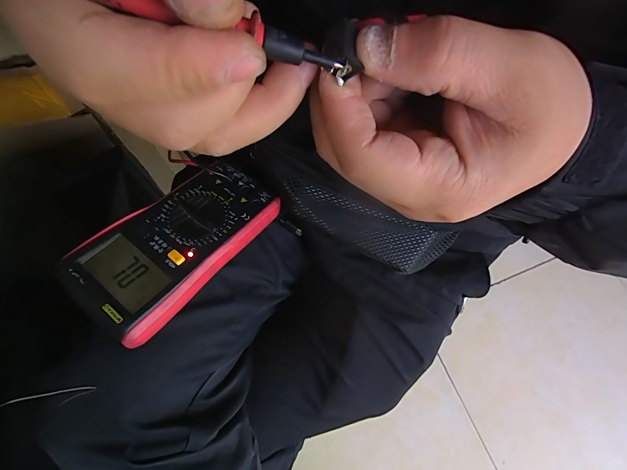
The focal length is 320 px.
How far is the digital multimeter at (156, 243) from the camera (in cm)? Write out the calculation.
Edge pixels: (92, 318), (243, 171)
True size ≈ 17.3 cm
Size in pixels = √((243 - 92)² + (318 - 171)²) = 211 px
Depth = focal length × true size / size in pixels = 320 × 17.3 / 211 = 26.2 cm
